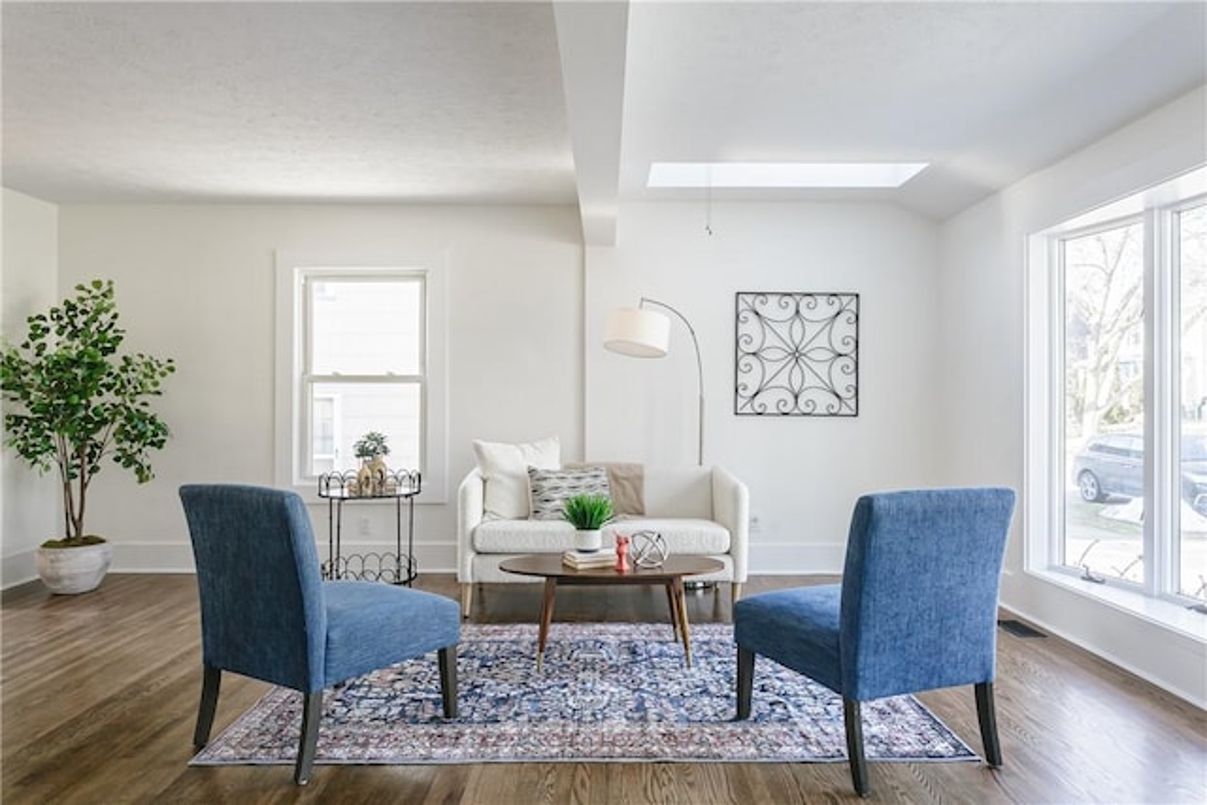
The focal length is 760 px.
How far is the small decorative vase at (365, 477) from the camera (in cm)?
460.9
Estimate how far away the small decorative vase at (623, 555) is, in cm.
338.1
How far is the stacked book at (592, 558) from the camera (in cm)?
340.9
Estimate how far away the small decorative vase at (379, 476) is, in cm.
466.4
